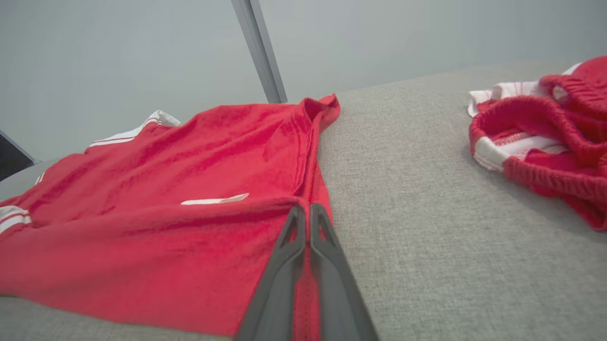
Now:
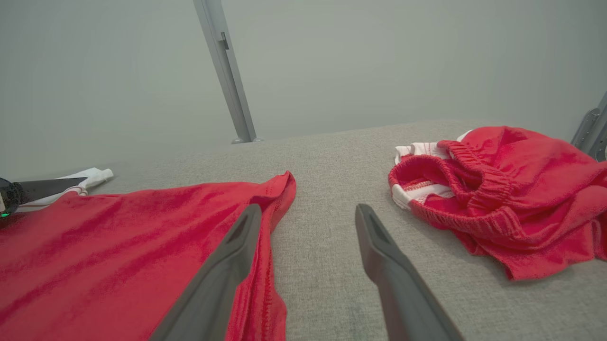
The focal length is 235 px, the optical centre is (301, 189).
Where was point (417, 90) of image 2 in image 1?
[477, 30]
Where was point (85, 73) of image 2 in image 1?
[111, 44]
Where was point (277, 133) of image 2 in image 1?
[309, 94]
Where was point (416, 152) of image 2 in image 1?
[504, 96]
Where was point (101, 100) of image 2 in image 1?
[130, 72]
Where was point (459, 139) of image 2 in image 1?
[567, 73]
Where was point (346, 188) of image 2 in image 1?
[407, 146]
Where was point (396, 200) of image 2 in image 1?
[480, 159]
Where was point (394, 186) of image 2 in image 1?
[481, 140]
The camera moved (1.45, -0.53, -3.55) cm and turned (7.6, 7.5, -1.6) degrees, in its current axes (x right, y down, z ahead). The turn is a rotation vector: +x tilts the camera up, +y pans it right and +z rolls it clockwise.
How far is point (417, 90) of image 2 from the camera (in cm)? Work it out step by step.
In image 1: (477, 30)
Lens distortion: too large to triangulate
Depth by eye ≈ 59.3 cm
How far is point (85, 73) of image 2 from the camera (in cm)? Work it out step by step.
In image 1: (111, 44)
Lens distortion: too large to triangulate
Depth by eye ≈ 59.1 cm
